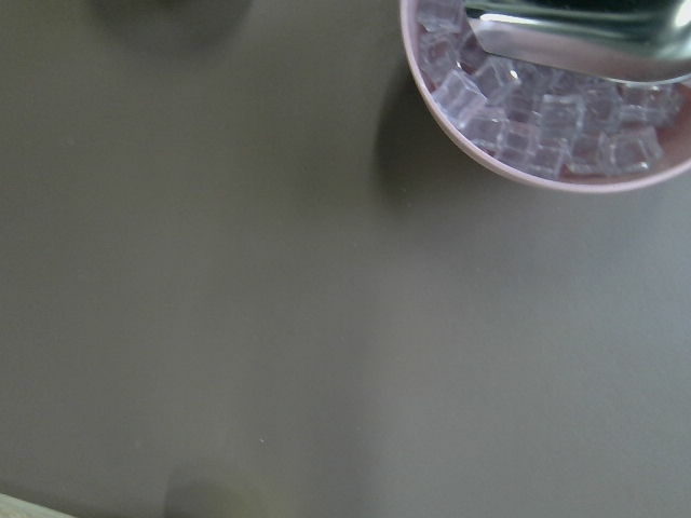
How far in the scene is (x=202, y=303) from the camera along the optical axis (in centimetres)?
37.8

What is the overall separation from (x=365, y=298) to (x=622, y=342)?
0.185 meters

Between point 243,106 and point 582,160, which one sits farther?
point 243,106

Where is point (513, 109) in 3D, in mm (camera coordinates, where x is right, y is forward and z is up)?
(105, 315, 93)

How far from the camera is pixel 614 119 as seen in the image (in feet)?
0.999

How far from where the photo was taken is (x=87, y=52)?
389 millimetres

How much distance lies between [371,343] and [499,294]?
0.099 m

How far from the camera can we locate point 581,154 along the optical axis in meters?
0.310

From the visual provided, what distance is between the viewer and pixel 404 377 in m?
0.365

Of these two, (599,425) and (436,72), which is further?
(599,425)

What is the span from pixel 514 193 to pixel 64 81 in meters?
0.357

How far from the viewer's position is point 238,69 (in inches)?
15.00

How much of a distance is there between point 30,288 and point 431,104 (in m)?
0.332

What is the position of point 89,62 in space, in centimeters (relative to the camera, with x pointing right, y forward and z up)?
(-20.1, 38.9, 15.3)

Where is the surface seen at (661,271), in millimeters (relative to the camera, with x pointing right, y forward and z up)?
(223, 354, -10)

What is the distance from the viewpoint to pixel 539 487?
13.96 inches

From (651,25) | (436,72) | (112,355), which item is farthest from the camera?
(112,355)

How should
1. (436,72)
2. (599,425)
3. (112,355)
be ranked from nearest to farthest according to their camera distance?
(436,72) < (599,425) < (112,355)

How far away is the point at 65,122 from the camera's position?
389mm

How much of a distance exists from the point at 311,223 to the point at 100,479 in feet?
0.827

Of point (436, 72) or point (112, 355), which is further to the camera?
point (112, 355)

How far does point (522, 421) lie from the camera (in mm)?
357

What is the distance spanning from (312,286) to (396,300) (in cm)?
6.3
